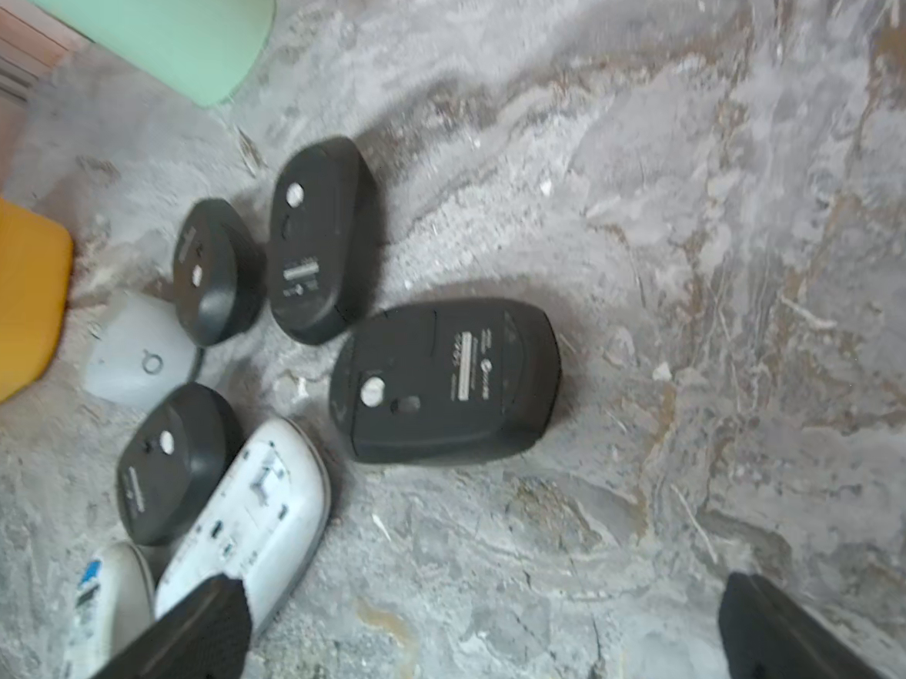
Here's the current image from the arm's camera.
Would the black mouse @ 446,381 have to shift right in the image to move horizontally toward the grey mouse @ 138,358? no
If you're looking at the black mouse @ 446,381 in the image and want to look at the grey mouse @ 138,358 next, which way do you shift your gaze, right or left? left
